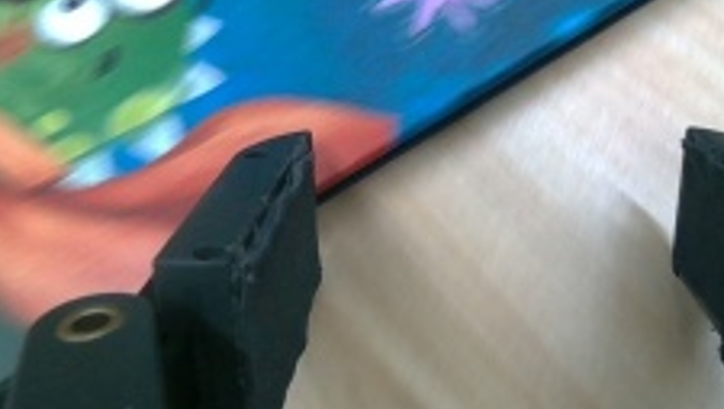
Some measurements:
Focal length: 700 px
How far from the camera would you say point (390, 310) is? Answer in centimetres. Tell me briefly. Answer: In camera coordinates, point (390, 310) has a depth of 10.7 cm.
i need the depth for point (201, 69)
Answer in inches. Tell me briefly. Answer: Point (201, 69) sits 4.2 in from the camera.
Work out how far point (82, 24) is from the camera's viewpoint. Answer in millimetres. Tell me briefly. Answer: The camera is separated from point (82, 24) by 115 mm.
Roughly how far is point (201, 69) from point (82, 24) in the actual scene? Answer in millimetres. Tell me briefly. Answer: The actual distance between point (201, 69) and point (82, 24) is close to 23 mm.
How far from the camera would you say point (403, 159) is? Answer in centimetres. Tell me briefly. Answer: From where the picture was taken, point (403, 159) is about 10.6 cm away.
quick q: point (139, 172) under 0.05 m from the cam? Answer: No
